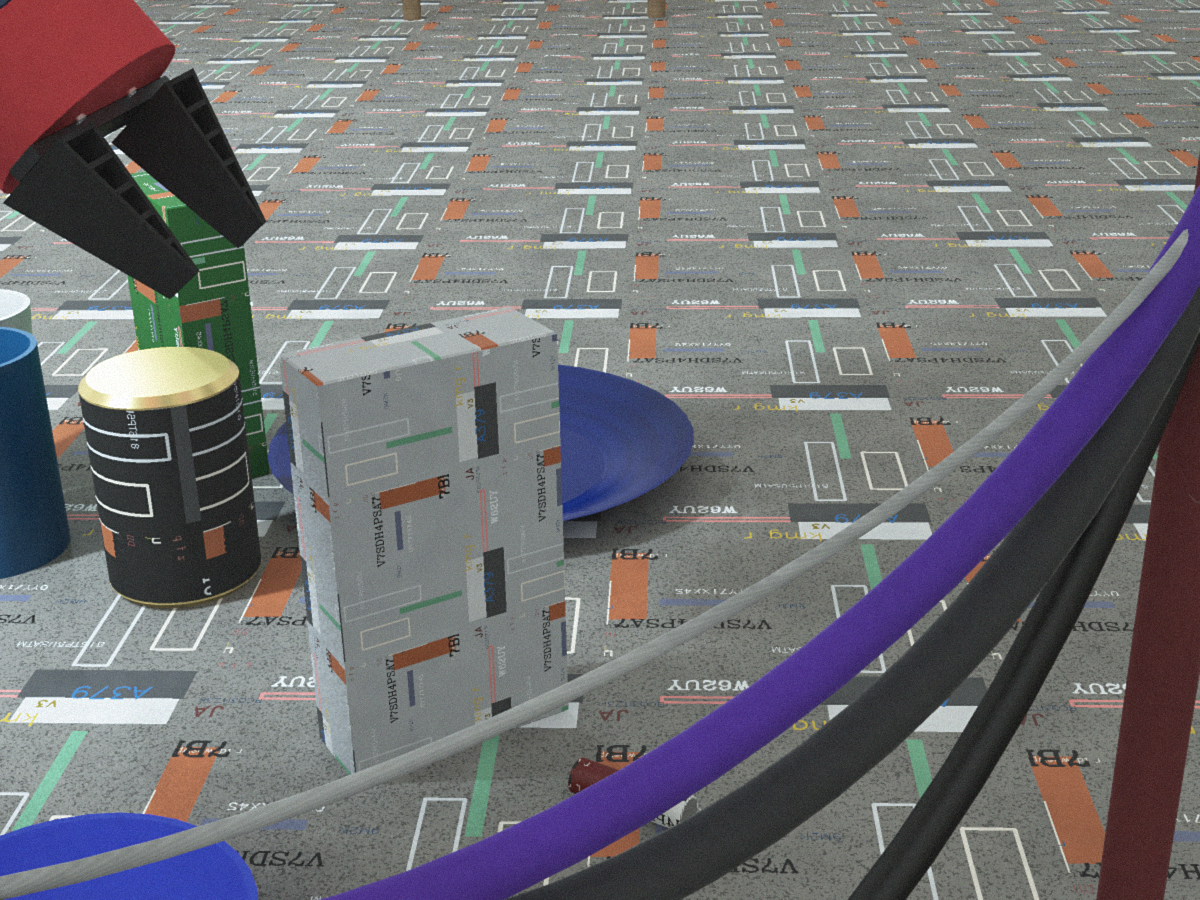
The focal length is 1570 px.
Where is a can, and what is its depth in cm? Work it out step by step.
Position in the image: (171, 475)
Edges: (154, 348), (185, 606)
Size in the image = sqrt((185 - 154)^2 + (606 - 348)^2) = 260 px
True size ≈ 12.6 cm
Depth = focal length * true size / size in the image = 1570 * 12.6 / 260 = 76.1 cm
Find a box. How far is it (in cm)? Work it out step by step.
Position in the image: (428, 528)
Edges: (300, 554), (562, 526)
Size in the image = sqrt((562 - 300)^2 + (554 - 526)^2) = 263 px
True size ≈ 10.4 cm
Depth = focal length * true size / size in the image = 1570 * 10.4 / 263 = 62.1 cm
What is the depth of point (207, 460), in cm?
73.4
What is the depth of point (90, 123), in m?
0.559
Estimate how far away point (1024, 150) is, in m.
1.585
